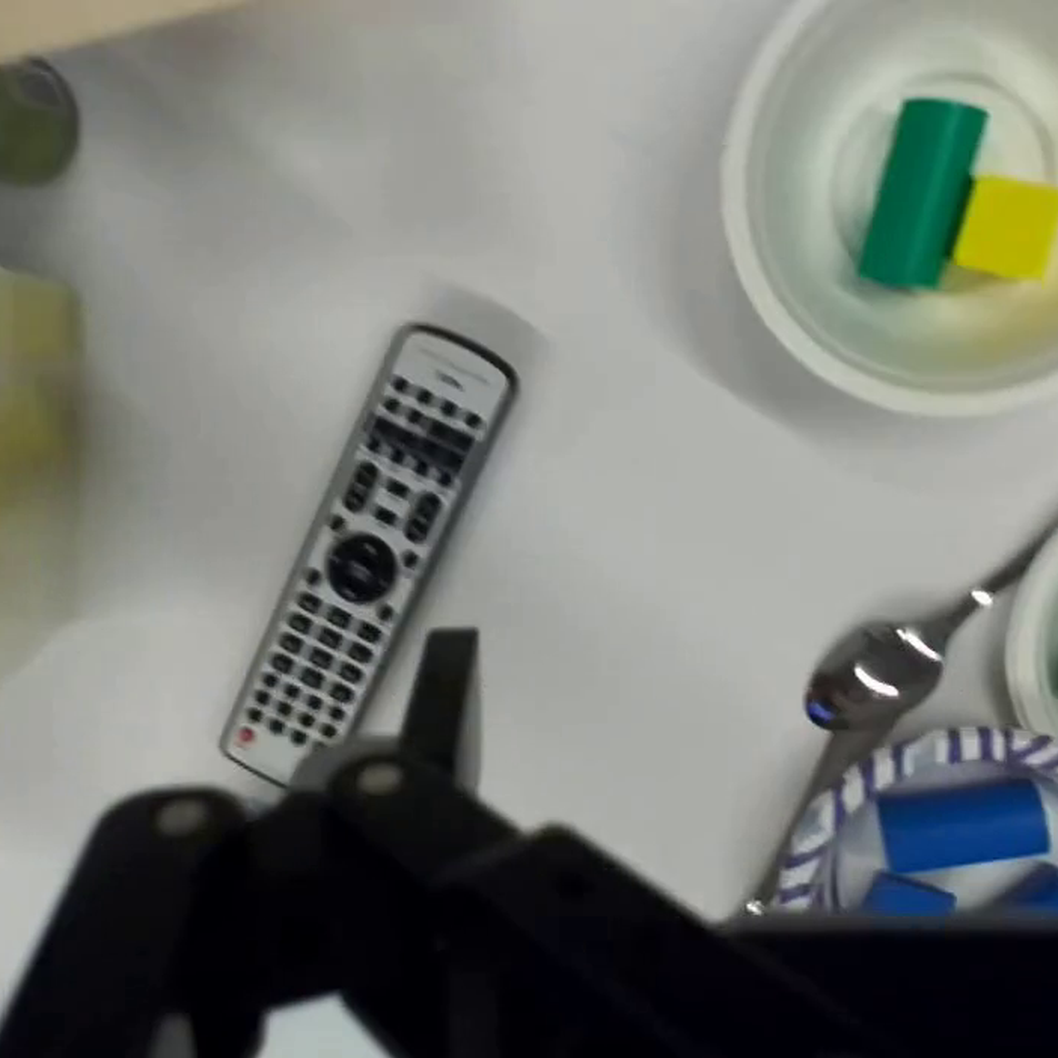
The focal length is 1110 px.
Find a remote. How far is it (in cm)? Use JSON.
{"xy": [448, 382], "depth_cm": 42.5}
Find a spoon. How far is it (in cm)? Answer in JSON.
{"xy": [877, 675], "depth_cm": 44.6}
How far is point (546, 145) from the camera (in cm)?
42.1
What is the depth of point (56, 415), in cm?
46.0
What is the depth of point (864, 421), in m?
0.428
